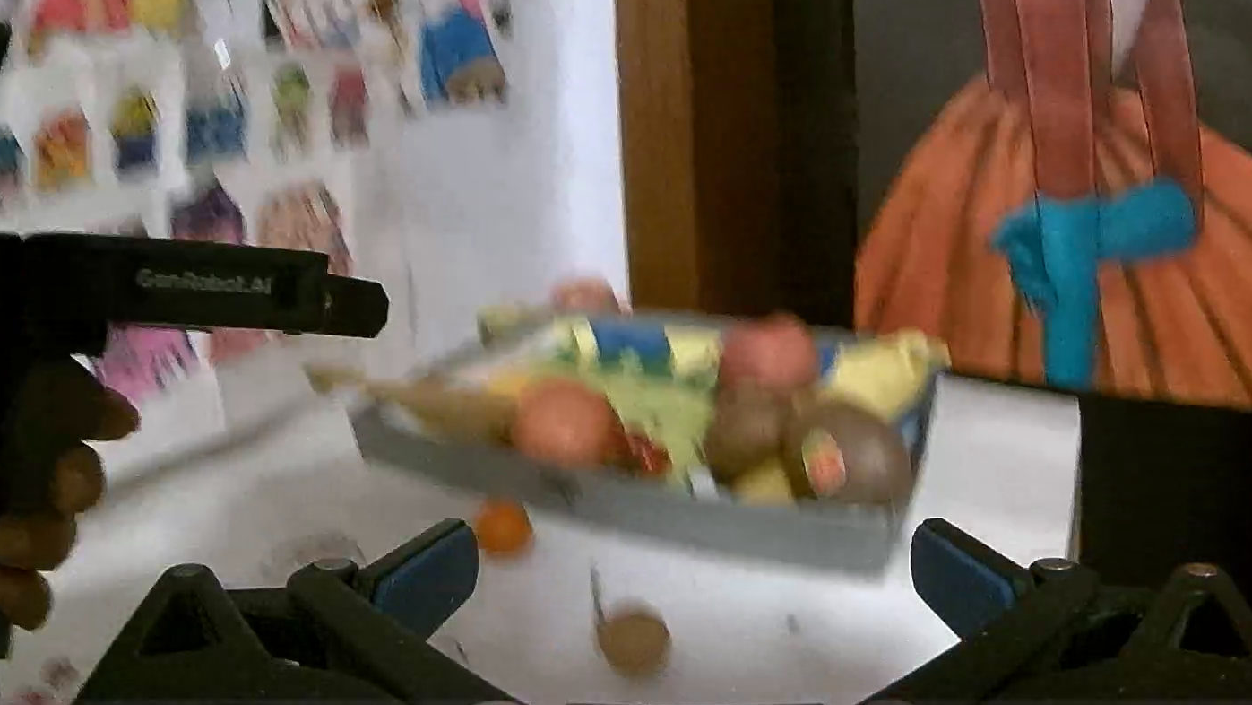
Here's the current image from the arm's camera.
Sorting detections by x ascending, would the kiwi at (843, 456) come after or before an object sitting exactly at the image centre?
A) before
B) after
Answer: B
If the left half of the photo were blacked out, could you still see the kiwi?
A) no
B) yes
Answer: B
